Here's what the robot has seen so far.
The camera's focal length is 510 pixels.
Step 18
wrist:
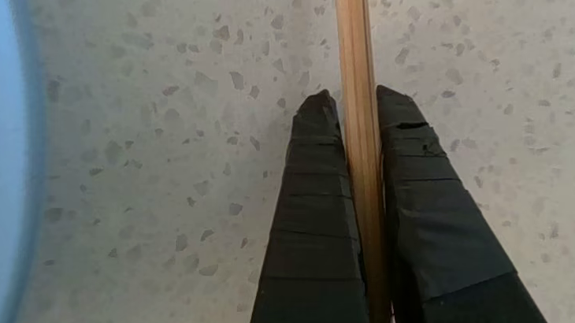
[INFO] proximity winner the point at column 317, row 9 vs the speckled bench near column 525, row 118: The point at column 317, row 9.
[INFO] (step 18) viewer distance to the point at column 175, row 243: 4.9 inches.
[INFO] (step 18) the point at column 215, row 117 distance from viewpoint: 5.0 inches.
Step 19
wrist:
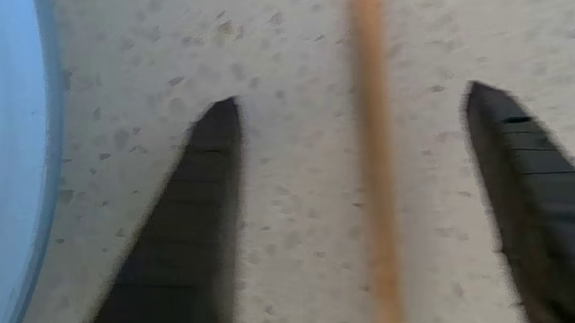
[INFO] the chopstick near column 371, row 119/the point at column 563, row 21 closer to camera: The chopstick near column 371, row 119.
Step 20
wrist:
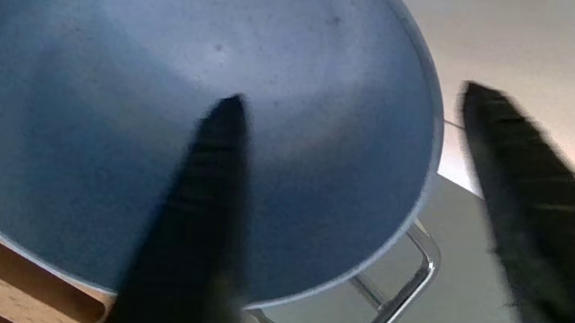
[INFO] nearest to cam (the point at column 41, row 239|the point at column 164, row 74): The point at column 41, row 239.
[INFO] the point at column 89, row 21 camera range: 6.4 inches.
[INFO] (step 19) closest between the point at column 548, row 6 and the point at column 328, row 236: The point at column 328, row 236.
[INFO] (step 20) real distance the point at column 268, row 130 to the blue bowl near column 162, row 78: 1.6 inches.
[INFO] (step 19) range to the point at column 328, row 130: 5.6 inches.
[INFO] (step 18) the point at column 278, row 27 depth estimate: 5.1 inches.
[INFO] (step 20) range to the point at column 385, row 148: 5.8 inches.
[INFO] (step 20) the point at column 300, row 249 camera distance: 6.2 inches.
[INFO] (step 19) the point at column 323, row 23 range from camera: 5.6 inches.
